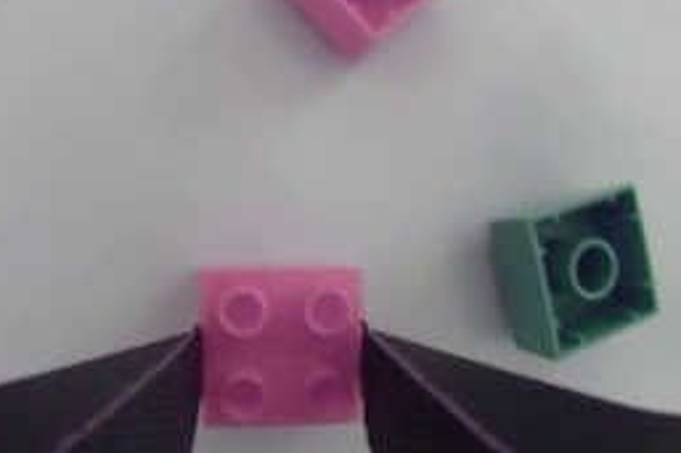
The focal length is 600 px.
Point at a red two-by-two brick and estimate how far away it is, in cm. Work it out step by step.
Position in the image: (282, 345)
Edges: (282, 268), (282, 425)
Size in the image = 425 - 268 = 157 px
Actual size ≈ 2.9 cm
Depth = focal length * actual size / size in the image = 600 * 2.9 / 157 = 11.1 cm
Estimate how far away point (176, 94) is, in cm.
12.9
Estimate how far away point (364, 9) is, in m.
0.12
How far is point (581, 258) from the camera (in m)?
0.12
